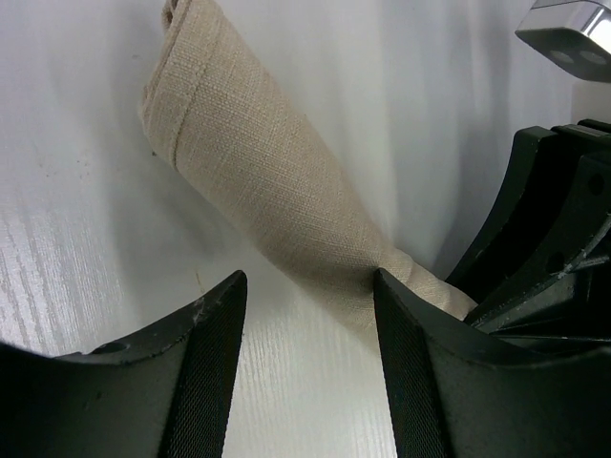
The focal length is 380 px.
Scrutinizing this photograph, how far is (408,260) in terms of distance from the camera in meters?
0.168

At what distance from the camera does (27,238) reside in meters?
0.128

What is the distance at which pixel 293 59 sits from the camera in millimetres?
169

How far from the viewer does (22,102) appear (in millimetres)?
126

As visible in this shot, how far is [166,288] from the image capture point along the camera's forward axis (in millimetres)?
151

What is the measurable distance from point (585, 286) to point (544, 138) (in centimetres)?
6.7

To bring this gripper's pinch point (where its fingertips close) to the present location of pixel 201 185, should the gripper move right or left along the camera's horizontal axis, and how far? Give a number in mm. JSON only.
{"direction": "left", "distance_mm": 38}

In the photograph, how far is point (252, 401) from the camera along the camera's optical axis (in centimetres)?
17.1

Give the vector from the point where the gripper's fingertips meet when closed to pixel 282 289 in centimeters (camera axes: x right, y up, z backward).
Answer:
(-1.2, -0.9, -2.5)

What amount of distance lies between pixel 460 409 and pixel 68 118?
14.9 cm

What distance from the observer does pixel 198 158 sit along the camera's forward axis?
128 millimetres

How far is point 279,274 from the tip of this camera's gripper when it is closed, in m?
0.027

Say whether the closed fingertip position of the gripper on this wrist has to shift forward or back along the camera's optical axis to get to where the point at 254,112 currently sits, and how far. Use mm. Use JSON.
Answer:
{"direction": "back", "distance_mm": 24}

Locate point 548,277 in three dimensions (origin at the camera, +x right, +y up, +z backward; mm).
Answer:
(95, -19, -149)

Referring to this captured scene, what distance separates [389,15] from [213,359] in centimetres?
18.5

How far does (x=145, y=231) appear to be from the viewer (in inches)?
5.74

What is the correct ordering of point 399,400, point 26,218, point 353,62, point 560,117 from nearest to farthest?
point 399,400, point 26,218, point 353,62, point 560,117

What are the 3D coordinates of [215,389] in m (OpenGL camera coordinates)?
(-0.027, -0.044, -0.103)

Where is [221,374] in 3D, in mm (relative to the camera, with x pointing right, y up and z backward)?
(-26, -43, -110)

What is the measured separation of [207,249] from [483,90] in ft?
0.622

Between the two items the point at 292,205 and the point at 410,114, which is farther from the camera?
the point at 410,114

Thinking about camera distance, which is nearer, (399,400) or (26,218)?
(399,400)

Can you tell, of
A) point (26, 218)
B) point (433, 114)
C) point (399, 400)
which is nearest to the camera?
point (399, 400)

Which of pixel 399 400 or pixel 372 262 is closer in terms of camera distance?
pixel 399 400

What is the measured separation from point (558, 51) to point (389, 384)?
146mm

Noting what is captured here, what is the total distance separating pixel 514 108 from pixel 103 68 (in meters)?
0.234

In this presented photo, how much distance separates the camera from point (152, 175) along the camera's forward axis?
0.146 m
